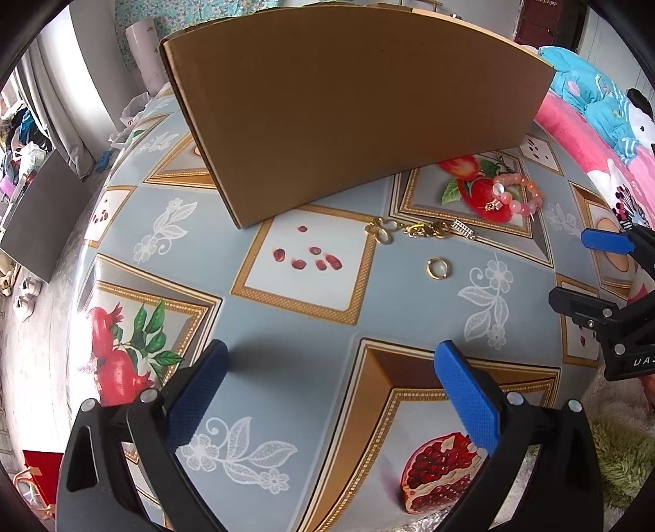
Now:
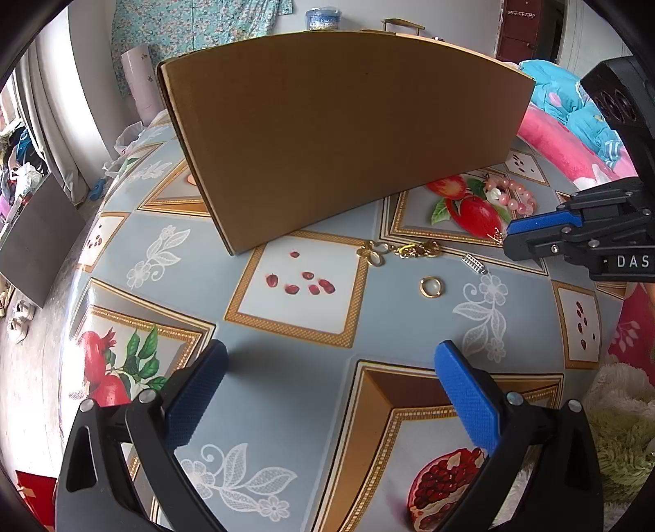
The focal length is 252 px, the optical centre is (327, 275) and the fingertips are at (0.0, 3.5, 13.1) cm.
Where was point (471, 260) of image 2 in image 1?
[479, 244]
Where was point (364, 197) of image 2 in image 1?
[373, 174]
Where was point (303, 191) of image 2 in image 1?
[312, 165]
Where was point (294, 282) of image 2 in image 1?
[302, 257]
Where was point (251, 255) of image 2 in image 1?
[258, 228]
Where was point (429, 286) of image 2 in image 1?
[436, 267]
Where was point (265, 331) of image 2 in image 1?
[271, 306]
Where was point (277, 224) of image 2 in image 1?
[285, 199]
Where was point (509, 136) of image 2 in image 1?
[525, 120]
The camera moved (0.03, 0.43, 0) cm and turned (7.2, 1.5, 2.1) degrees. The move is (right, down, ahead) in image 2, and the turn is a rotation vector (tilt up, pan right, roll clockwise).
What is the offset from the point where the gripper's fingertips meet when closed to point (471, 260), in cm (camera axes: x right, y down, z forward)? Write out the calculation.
Match in image 1: (479, 244)
Lens distortion: too large to triangulate
Depth by eye ≈ 14.4 cm
Right of the camera ≈ 9.2 cm
Down from the camera ≈ -1.0 cm
From the fingertips = (right, down, depth) - fingertips = (9.2, -1.0, 14.4) - (0.0, 3.5, 13.1) = (9.2, -4.5, 1.3) cm
Would the fingertips close on that exact spot? no
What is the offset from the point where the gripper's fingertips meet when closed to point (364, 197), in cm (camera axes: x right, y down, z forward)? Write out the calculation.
Match in image 1: (373, 174)
Lens distortion: too large to triangulate
Depth by eye ≈ 16.3 cm
Right of the camera ≈ 2.4 cm
Down from the camera ≈ -5.2 cm
From the fingertips = (right, down, depth) - fingertips = (2.4, -5.2, 16.3) - (0.0, 3.5, 13.1) = (2.4, -8.7, 3.2) cm
Would the fingertips close on that exact spot? no
